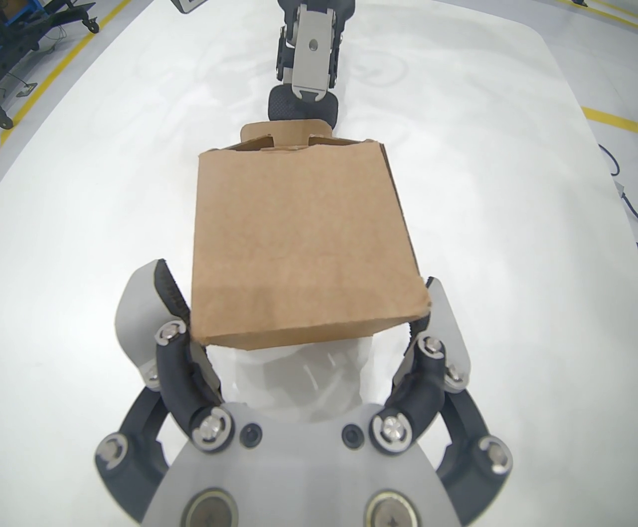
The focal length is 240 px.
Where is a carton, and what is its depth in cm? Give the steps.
Position in the image: (300, 240)
Edge pixels: (193, 243), (404, 219)
Span in the image = √((404 − 193)² + (243 − 219)²) = 212 px
Physical span ≈ 8.1 cm
Distance from the camera = focal length × physical span ÷ span in the image = 240 × 8.1 ÷ 212 = 9.2 cm
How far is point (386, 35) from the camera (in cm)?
27.9
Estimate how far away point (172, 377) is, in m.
0.068
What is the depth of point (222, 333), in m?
0.075
